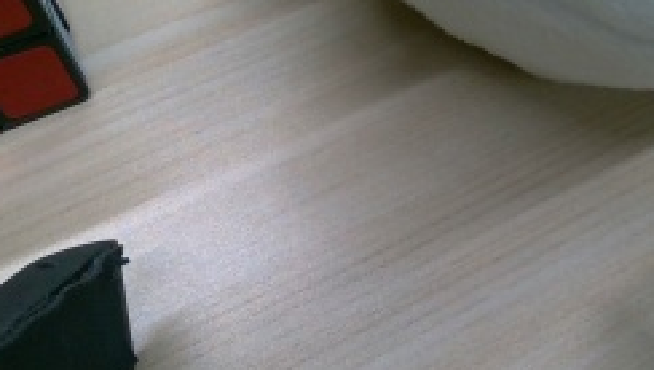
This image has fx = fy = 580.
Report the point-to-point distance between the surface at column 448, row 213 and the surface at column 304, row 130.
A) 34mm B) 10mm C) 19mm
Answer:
A)
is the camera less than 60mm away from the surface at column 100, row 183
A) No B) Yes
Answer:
A)
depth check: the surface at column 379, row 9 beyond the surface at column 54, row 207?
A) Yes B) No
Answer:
A)
